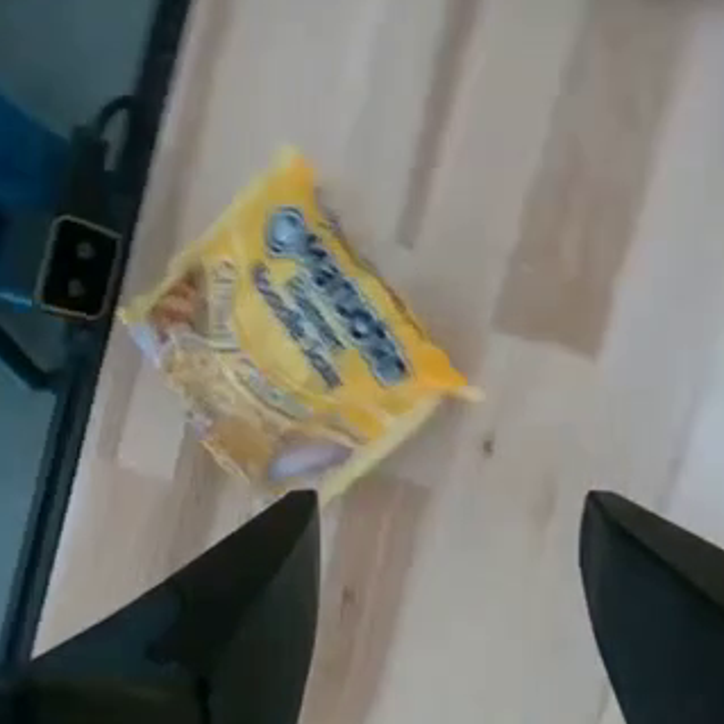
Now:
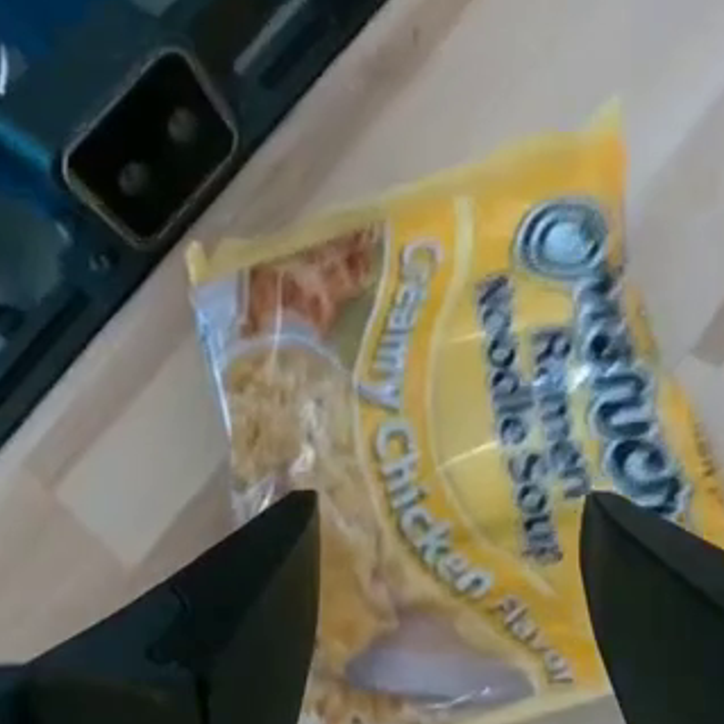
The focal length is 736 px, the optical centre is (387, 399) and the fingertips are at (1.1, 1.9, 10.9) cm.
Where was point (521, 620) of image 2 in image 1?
[334, 420]
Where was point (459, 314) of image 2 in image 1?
[248, 289]
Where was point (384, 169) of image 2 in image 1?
[198, 224]
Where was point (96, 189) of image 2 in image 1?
[58, 304]
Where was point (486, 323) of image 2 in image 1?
[261, 288]
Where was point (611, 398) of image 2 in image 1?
[338, 298]
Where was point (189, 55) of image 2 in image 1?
[72, 217]
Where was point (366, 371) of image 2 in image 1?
[216, 336]
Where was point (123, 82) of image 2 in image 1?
[48, 240]
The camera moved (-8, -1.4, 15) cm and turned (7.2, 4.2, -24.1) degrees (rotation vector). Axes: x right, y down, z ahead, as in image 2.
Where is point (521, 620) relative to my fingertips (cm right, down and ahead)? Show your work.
Match in image 1: (334, 420)
Lens distortion: small
Corrected for the turn = (334, 420) rotated by (-7.2, -4.2, 24.1) degrees = (257, 476)
Shift in x = 257 − 521 = -264 px
Pixels from centre = 257 − 387 = -130 px
Depth = (focal length × move right − pixels from centre × move ahead) ÷ shift = (736 × (-8) − (-130) × 15) ÷ (-264) = (-5888 − (-1950)) ÷ (-264) = -3938 ÷ (-264) = 14.9 cm
Right of the camera = (x − centre x) × depth ÷ focal length = (521 − 387) × 14.9 ÷ 736 = 2.7 cm
Down from the camera = (y − centre y) × depth ÷ focal length = (620 − 399) × 14.9 ÷ 736 = 4.5 cm
Offset = (right, down, depth) − fingertips = (2.7, 4.5, 14.9) − (1.1, 1.9, 10.9) = (1.6, 2.6, 4.0) cm
Between the fingers? no
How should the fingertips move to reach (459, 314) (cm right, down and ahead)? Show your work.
Match in image 1: (248, 289)
Lens distortion: small
Corrected for the turn = (248, 289) rotated by (-7.2, -4.2, 24.1) degrees = (234, 321)
Shift in x = 234 − 459 = -225 px
Pixels from centre = 234 − 387 = -153 px
Depth = (focal length × move right − pixels from centre × move ahead) ÷ shift = (736 × (-8) − (-153) × 15) ÷ (-225) = (-5888 − (-2295)) ÷ (-225) = -3593 ÷ (-225) = 16.0 cm
Right of the camera = (x − centre x) × depth ÷ focal length = (459 − 387) × 16.0 ÷ 736 = 1.6 cm
Down from the camera = (y − centre y) × depth ÷ focal length = (314 − 399) × 16.0 ÷ 736 = -1.8 cm
Offset = (right, down, depth) − fingertips = (1.6, -1.8, 16.0) − (1.1, 1.9, 10.9) = (0.5, -3.7, 5.1) cm
Between the fingers? no
